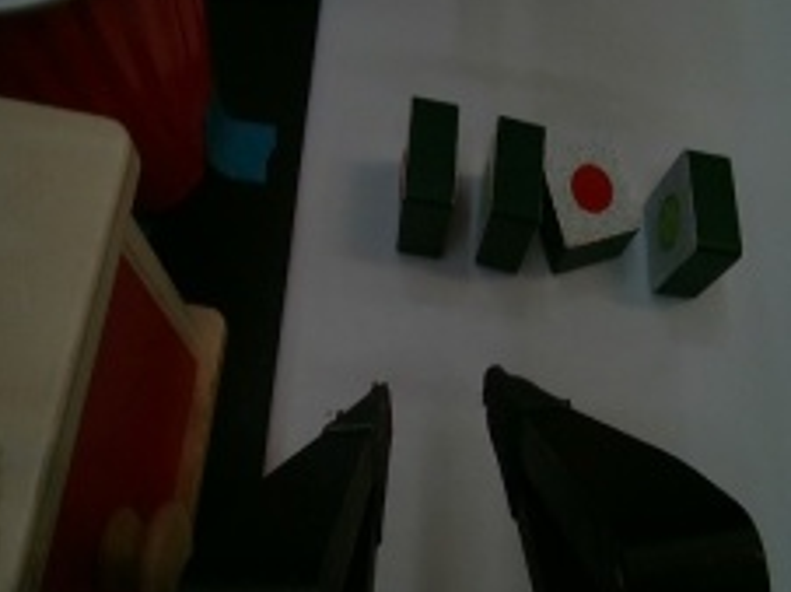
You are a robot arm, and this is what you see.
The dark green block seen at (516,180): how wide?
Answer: 20 mm
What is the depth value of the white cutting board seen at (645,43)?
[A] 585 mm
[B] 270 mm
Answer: [B] 270 mm
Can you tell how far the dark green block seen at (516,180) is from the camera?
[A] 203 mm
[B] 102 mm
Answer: [A] 203 mm
